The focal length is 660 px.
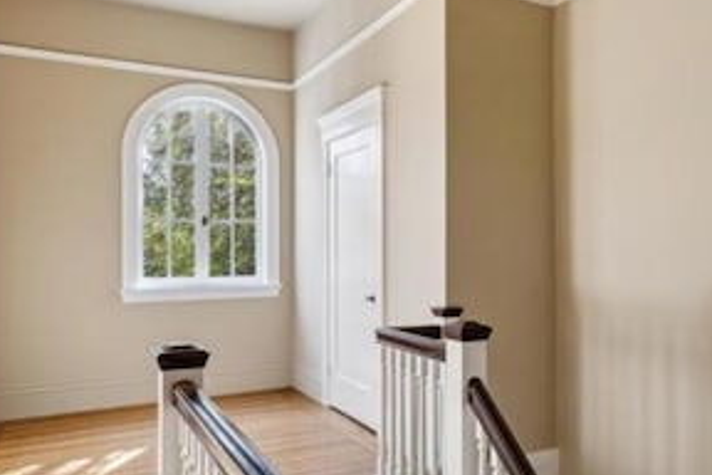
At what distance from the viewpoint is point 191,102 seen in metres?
5.27

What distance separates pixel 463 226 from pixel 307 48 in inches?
101

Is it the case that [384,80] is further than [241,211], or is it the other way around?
[241,211]

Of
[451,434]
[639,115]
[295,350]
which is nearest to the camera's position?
[451,434]

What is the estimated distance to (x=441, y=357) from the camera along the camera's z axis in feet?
8.76

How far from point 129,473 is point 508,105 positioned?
2.77 m

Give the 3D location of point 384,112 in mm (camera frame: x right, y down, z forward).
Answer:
(195, -735, 3895)

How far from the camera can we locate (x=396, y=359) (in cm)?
305

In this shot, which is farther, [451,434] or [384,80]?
[384,80]

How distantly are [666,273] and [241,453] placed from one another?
86.5 inches

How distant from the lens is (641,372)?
9.49ft

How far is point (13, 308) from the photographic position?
472cm

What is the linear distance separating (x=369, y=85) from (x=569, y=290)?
180 cm

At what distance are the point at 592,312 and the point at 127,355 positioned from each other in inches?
133

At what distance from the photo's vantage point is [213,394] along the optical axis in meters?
5.20

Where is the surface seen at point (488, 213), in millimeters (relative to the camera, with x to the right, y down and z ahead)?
(699, -119, 3312)

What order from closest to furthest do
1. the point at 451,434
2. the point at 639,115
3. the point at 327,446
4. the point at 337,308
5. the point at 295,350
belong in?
the point at 451,434 → the point at 639,115 → the point at 327,446 → the point at 337,308 → the point at 295,350

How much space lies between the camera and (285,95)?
5500 mm

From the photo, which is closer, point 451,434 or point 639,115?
point 451,434

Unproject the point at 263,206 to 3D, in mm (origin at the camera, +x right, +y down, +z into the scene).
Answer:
(-708, -246, 5475)

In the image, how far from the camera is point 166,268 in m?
5.20

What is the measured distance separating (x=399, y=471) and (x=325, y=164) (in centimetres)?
245

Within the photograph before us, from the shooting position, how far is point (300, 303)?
533 cm
